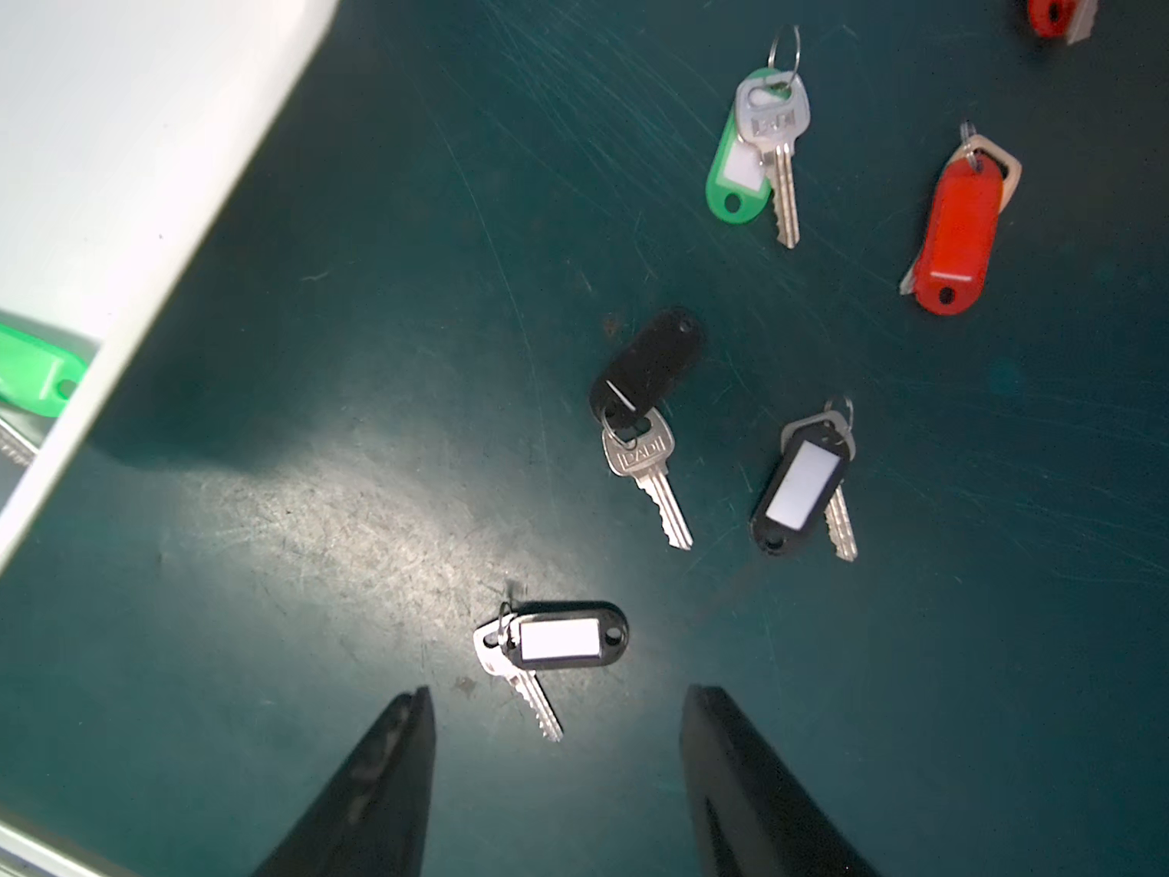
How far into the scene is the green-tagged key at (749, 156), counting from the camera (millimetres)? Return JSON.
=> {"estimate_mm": 181}
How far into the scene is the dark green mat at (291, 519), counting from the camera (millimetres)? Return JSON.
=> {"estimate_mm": 202}
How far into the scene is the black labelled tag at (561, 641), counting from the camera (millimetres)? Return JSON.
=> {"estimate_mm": 200}
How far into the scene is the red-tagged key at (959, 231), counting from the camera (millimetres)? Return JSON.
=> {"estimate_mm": 176}
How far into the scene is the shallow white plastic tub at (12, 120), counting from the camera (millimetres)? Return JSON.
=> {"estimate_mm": 171}
